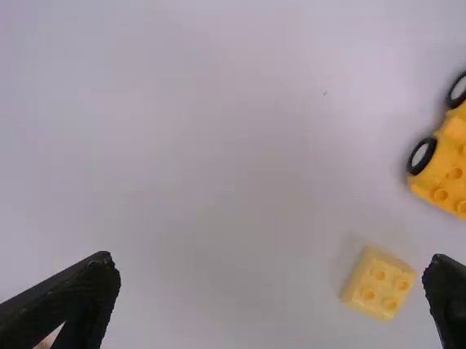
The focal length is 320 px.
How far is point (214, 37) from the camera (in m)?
0.225
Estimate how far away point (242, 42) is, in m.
0.223
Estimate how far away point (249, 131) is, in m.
0.232
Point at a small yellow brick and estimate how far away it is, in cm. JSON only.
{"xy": [382, 279], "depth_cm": 21.2}
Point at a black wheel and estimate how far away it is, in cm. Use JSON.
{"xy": [422, 153], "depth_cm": 20.9}
